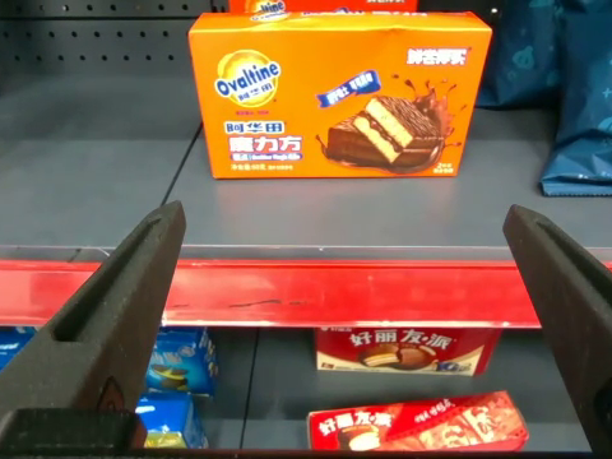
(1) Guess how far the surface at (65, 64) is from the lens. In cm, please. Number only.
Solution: 47.3
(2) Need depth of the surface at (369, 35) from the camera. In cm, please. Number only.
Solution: 25.1
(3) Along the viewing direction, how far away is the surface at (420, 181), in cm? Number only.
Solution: 30.5
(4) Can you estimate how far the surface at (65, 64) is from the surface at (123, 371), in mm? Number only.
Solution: 500
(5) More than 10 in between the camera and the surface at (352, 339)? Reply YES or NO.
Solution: YES
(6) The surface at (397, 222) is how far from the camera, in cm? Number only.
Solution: 26.6
